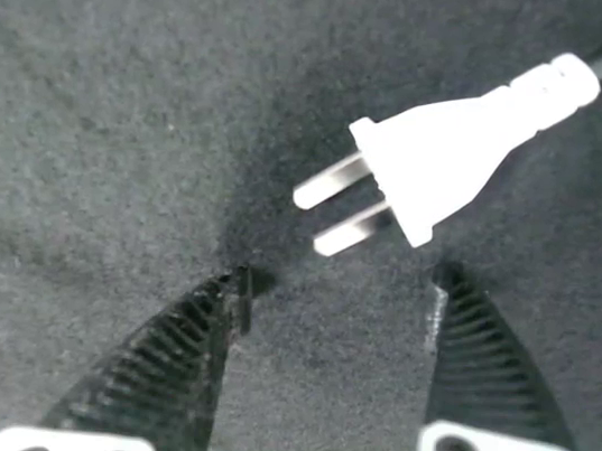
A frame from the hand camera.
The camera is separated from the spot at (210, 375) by 100 mm.
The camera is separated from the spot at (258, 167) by 102 mm.
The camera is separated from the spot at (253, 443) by 152 mm.
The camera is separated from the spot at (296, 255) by 115 mm.
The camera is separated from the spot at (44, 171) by 105 mm.
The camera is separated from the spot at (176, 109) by 96 mm.
